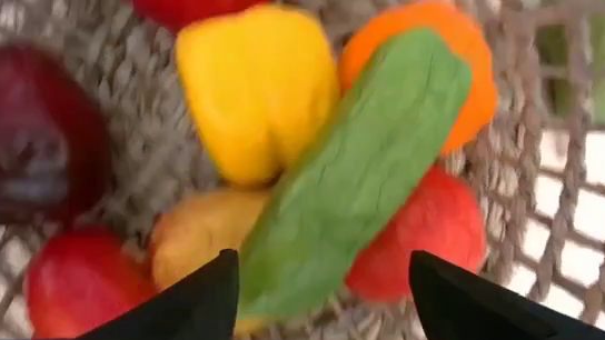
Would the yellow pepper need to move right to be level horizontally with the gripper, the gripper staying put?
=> yes
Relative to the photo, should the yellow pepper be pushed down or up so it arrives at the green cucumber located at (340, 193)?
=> down
